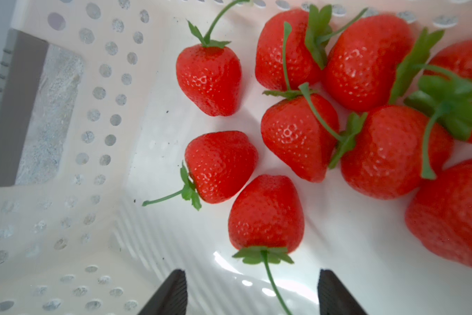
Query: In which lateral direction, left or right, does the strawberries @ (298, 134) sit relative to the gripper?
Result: The strawberries @ (298, 134)? right.
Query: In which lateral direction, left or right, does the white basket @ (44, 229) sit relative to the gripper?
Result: The white basket @ (44, 229)? left.
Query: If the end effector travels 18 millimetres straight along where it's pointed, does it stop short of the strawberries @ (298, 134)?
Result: Yes
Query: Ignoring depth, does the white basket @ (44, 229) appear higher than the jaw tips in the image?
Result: Yes.
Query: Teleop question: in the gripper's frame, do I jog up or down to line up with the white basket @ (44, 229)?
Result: In the gripper's frame, the vertical direction toward the white basket @ (44, 229) is down.
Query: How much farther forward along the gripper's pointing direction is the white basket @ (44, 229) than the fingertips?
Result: It's 5.2 centimetres.
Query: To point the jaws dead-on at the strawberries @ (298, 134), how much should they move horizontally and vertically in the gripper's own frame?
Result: The gripper should go 1.9 centimetres to the right and 4.4 centimetres up.
